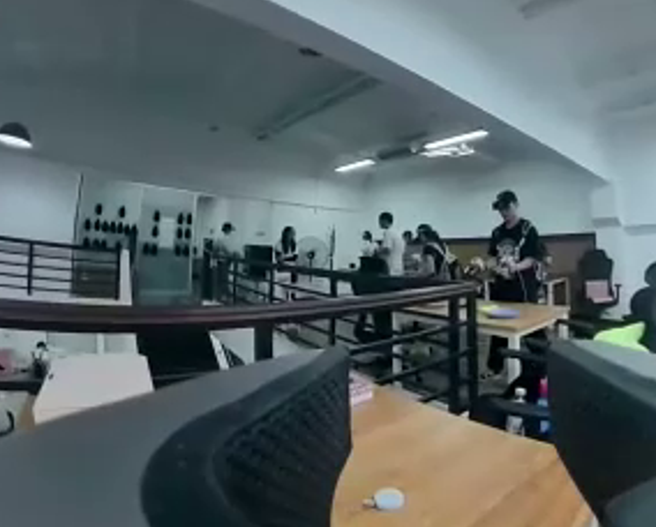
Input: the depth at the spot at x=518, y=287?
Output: It's 2.56 meters away.
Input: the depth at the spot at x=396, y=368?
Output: It's 2.81 meters away.
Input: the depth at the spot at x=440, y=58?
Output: It's 1.69 meters away.
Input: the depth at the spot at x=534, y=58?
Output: It's 2.42 meters away.
